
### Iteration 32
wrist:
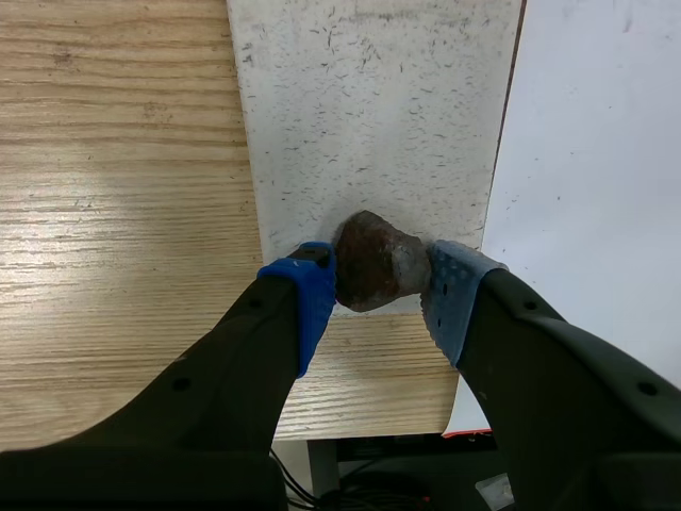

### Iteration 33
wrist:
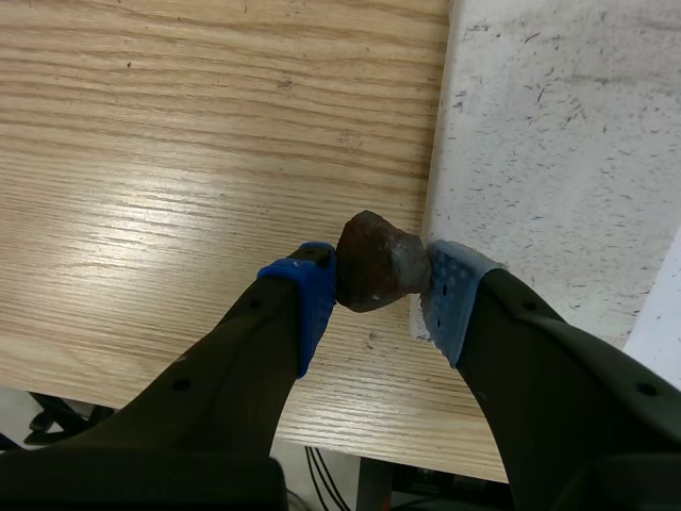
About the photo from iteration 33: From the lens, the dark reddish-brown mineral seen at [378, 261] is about 12.1 cm away.
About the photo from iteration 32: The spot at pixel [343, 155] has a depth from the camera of 9.6 cm.
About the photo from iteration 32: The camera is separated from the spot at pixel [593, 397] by 7.5 cm.
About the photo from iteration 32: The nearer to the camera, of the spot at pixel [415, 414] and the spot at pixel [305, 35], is the spot at pixel [305, 35].
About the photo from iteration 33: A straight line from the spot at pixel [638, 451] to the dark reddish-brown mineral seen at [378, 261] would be 7.3 cm long.
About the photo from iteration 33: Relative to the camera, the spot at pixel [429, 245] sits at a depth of 13.0 cm.
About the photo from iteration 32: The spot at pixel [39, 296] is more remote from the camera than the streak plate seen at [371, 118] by 4.0 cm.
